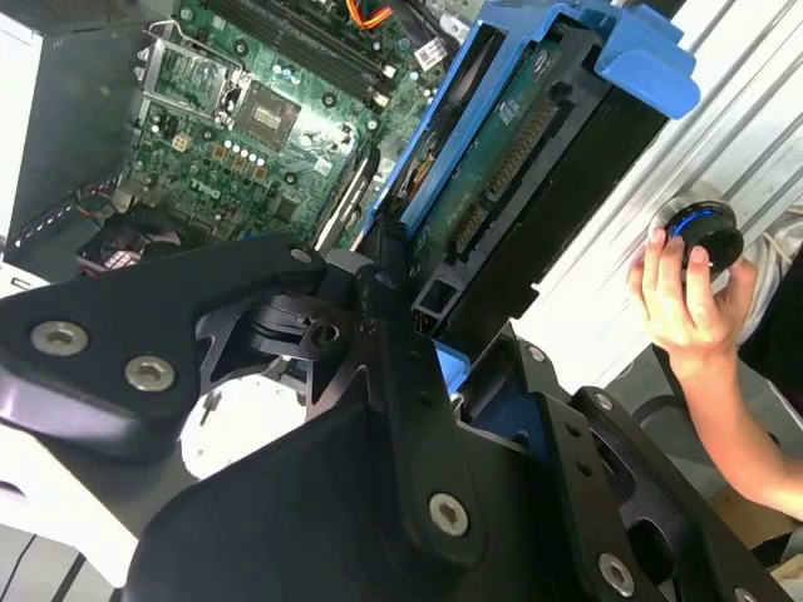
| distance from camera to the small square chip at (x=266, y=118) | 39.9cm |
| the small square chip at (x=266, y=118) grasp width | 4.0cm |
